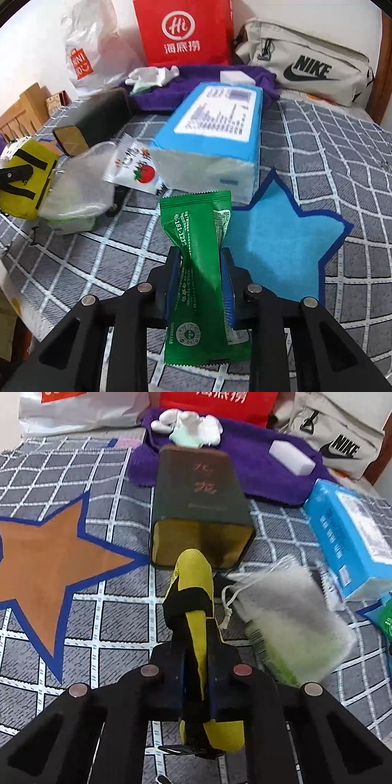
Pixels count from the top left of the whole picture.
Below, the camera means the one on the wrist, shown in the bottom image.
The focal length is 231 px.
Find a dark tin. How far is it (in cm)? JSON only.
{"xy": [201, 509], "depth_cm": 16.6}
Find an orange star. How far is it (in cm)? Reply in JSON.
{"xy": [43, 561], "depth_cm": 18.0}
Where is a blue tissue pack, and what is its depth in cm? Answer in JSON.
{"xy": [350, 542], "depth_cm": 21.1}
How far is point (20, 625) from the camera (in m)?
0.143
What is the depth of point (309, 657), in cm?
14.8
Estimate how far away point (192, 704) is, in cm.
8.1
